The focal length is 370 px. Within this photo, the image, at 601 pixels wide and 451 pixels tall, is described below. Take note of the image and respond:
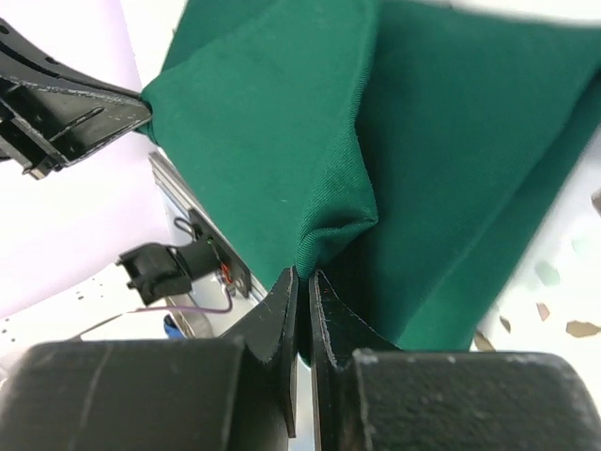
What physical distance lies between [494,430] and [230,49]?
234 millimetres

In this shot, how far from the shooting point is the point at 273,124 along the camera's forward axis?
19.1 centimetres

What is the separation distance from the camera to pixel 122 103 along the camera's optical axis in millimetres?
271

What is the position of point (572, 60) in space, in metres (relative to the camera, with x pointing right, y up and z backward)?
(0.104, 0.067, -0.143)

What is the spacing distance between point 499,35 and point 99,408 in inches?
7.42

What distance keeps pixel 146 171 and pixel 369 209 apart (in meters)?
0.759

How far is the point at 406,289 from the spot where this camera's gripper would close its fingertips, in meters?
0.043

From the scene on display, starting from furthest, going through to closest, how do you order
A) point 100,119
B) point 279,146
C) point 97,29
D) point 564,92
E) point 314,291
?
point 97,29, point 100,119, point 279,146, point 564,92, point 314,291

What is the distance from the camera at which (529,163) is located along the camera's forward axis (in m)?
0.156

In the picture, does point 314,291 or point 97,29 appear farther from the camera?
point 97,29

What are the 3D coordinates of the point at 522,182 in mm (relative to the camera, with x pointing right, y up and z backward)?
(101, 23, -173)

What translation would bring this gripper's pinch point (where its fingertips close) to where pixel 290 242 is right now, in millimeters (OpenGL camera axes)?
(-6, 13, -19)

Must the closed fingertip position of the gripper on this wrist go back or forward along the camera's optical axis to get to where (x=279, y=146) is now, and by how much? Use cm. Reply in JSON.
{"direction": "forward", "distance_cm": 3.7}

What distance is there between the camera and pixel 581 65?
5.57 inches

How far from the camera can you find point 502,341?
0.238 metres

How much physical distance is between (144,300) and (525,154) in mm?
530

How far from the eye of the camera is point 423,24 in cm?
17.2

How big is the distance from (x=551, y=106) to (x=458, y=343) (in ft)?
0.497

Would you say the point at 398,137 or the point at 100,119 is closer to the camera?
the point at 398,137

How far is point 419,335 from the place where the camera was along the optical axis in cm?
24.0

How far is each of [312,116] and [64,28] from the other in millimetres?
607

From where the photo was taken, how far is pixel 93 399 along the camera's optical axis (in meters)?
0.030

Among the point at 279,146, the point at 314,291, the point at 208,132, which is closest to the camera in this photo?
the point at 314,291

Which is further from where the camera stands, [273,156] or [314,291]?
[273,156]

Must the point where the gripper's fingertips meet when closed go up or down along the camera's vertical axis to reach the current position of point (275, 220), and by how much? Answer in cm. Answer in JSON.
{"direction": "up", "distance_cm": 2.3}

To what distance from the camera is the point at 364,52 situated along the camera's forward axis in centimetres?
16.4

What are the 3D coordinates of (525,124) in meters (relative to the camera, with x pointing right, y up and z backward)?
(0.091, 0.045, -0.153)
